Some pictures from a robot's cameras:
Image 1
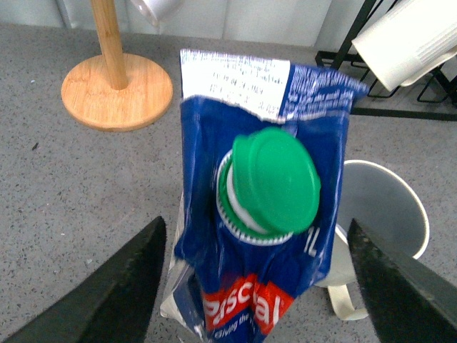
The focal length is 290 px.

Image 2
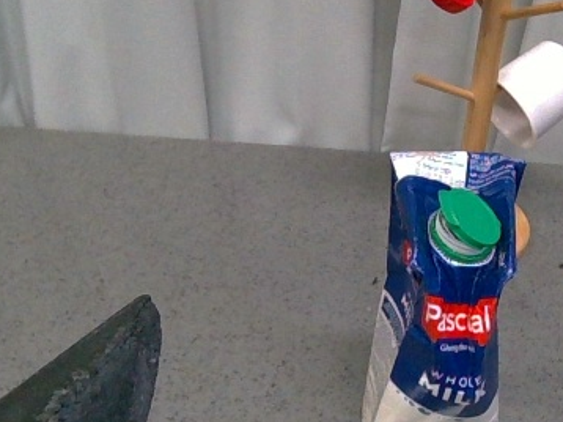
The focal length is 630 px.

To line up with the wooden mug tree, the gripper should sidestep right.
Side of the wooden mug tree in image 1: left.
